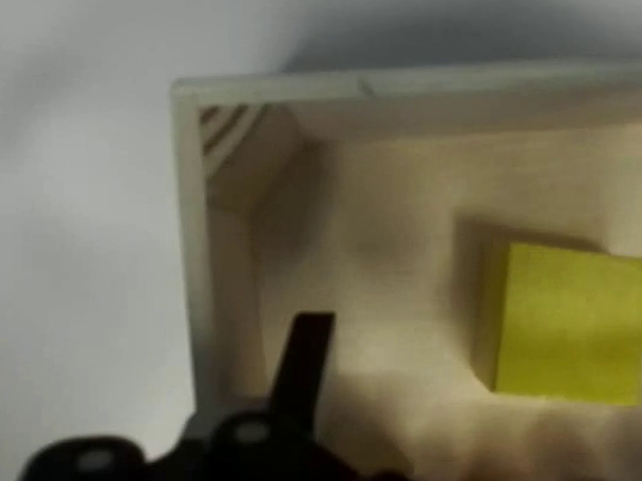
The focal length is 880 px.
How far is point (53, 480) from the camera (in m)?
0.104
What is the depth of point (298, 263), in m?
0.201
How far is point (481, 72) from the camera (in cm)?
14.4
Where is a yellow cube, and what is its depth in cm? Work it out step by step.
Pixel: (562, 297)
Edge pixels: (554, 396), (570, 249)
Size in pixels = √((570 − 554)² + (396 − 249)²) = 148 px
Actual size ≈ 3.0 cm
Depth = focal length × actual size / size in pixels = 880 × 3.0 / 148 = 17.8 cm
